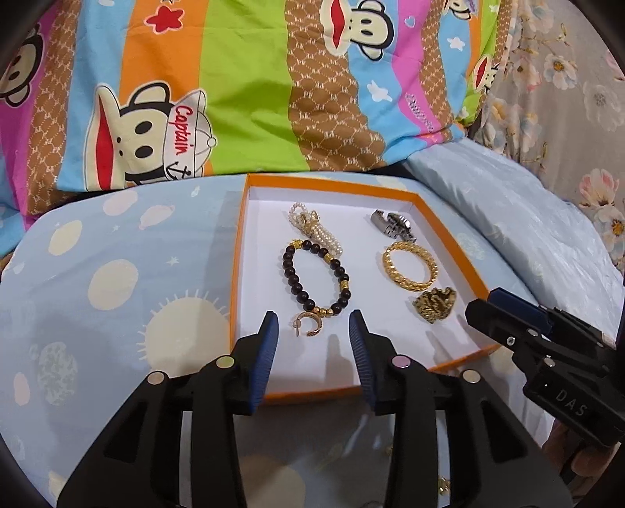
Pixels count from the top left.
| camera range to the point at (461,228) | 302 millimetres |
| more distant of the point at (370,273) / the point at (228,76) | the point at (228,76) |
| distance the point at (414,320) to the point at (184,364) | 170 millimetres |
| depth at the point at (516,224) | 298 millimetres |
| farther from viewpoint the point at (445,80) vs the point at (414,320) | the point at (445,80) |
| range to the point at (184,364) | 119 millimetres |
